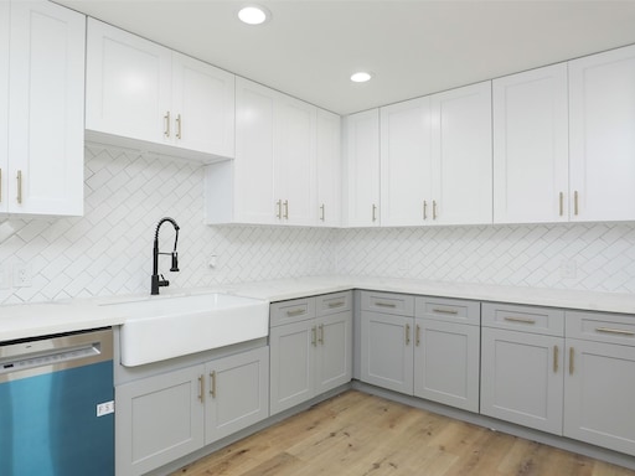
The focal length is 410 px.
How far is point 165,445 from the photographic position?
2.02 metres

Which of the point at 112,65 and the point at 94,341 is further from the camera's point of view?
the point at 112,65

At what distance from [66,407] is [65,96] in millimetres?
1459

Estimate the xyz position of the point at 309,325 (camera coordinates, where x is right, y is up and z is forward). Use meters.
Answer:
(-0.06, -0.63, 2.95)

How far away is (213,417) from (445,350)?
163cm

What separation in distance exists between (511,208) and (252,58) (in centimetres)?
203

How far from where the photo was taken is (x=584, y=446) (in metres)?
2.50

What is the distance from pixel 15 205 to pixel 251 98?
1694 millimetres

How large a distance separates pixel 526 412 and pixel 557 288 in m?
0.93

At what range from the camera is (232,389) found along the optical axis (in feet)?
7.79

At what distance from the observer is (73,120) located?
1.98 meters

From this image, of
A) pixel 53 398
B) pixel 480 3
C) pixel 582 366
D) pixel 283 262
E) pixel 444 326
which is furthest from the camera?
pixel 283 262

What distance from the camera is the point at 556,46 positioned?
254cm

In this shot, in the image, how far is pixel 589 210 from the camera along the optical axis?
2668 millimetres

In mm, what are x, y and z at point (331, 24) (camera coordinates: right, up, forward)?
(72, 1147, 2209)

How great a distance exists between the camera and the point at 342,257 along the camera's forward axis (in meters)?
4.28

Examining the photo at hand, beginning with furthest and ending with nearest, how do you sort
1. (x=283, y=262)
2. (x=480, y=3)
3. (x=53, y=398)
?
1. (x=283, y=262)
2. (x=480, y=3)
3. (x=53, y=398)

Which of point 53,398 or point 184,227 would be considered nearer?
point 53,398

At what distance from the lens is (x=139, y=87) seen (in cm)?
224

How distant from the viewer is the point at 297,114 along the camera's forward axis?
11.0 feet

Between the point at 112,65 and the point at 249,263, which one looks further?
the point at 249,263

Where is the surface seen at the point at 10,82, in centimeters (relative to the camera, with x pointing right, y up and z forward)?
(-139, 71, 177)

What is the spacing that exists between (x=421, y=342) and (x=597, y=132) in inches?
69.3
